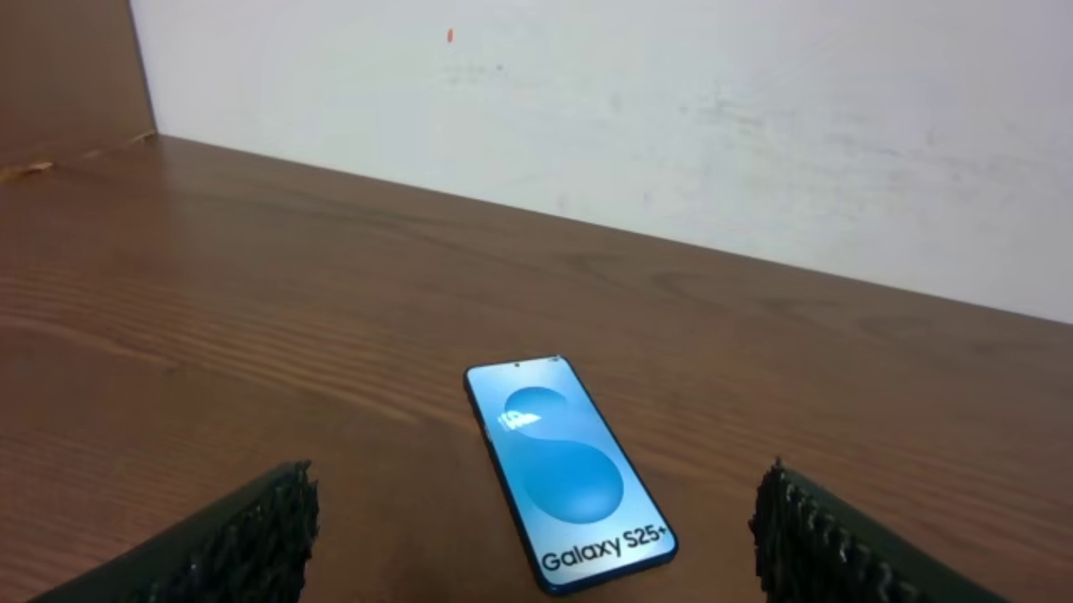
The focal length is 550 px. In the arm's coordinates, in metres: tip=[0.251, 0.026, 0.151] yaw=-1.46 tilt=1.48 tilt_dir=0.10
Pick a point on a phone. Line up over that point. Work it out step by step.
Phone: at (594, 530)
Where the gripper would land: below the image
Offset right in the image ≈ 0.053 m
Offset up in the image ≈ 0.110 m
Image right, in the arm's axes = (cos(yaw), sin(yaw)) = (cos(-1.46), sin(-1.46)) = (0.111, -0.994)
Image up, in the arm's axes = (-sin(yaw), cos(yaw)) = (0.994, 0.111)
Move = offset right × image right + offset up × image up = 0.053 × (0.111, -0.994) + 0.110 × (0.994, 0.111) = (0.115, -0.040) m
Goal = tip + move = (0.251, 0.026) + (0.115, -0.040) = (0.366, -0.014) m
Distance to move = √(0.115² + (-0.040)²) = 0.122 m
Lined up before moving (within 0.02 m)? 0.122 ≥ 0.02, so no
